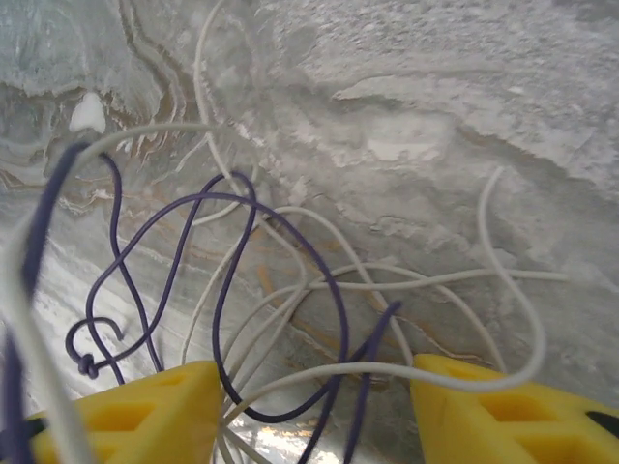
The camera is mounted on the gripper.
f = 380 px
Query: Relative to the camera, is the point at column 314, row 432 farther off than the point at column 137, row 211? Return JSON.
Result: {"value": false}
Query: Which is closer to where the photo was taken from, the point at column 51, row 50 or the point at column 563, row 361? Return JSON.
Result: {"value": "point at column 563, row 361"}
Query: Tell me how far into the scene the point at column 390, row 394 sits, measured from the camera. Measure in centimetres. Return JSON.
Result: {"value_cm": 10.4}
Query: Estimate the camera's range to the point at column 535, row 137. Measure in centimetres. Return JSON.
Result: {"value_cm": 9.8}
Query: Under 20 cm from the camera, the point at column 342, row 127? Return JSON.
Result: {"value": true}
